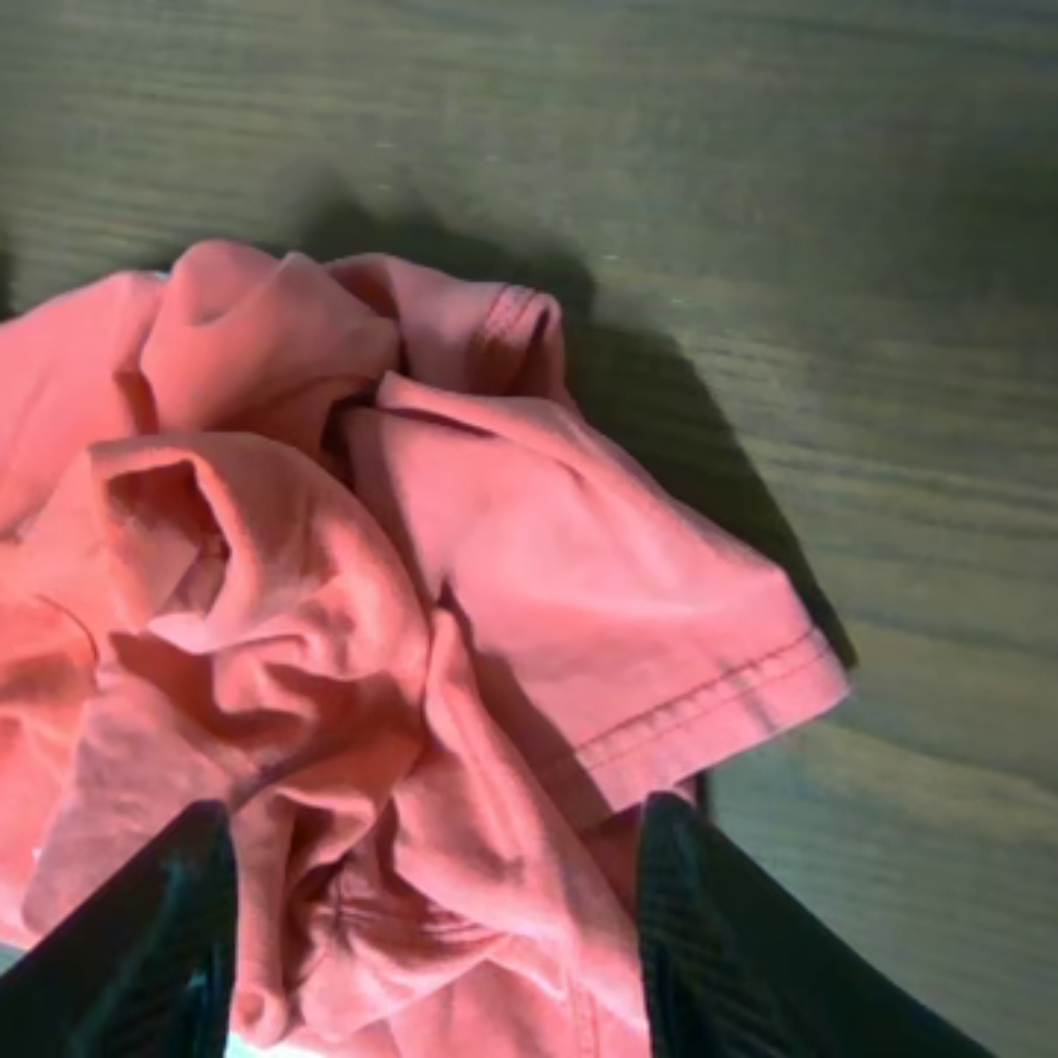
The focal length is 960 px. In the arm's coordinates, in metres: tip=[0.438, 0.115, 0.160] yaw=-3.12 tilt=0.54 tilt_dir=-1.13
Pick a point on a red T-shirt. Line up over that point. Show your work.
Red T-shirt: pixel (236, 592)
Where the gripper would land: (572, 703)
Error right in the image ≈ -0.067 m
Error up in the image ≈ 0.027 m
Image right, in the arm's axes = (cos(yaw), sin(yaw)) = (cos(-3.12), sin(-3.12)) = (-1.000, -0.022)
Image up, in the arm's axes = (-sin(yaw), cos(yaw)) = (0.022, -1.000)
Move = error right · image right + error up · image up = -0.067 · (-1.000, -0.022) + 0.027 · (0.022, -1.000) = (0.068, -0.026) m
Goal = tip + move = (0.438, 0.115) + (0.068, -0.026) = (0.506, 0.089) m
Distance to move = √(0.068² + (-0.026)²) = 0.073 m
Lined up already (within 0.02 m)? 0.073 ≥ 0.02, so no
